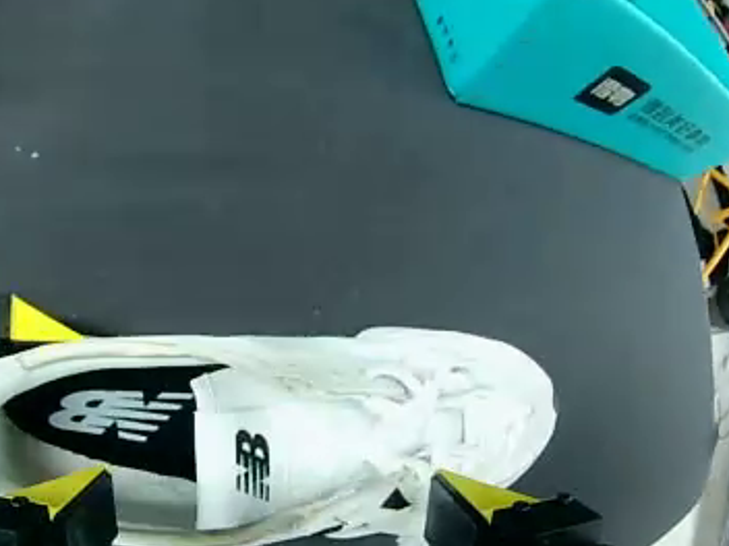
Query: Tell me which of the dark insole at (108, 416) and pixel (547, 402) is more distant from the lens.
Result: I think pixel (547, 402).
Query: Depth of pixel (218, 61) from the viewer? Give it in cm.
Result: 26.5 centimetres from the camera.
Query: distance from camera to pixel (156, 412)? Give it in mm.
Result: I'd estimate 159 millimetres.
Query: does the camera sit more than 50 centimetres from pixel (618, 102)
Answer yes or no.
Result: No.
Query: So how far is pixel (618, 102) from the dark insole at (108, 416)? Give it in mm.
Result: About 424 millimetres apart.
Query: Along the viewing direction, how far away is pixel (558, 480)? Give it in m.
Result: I'd estimate 0.280 metres.
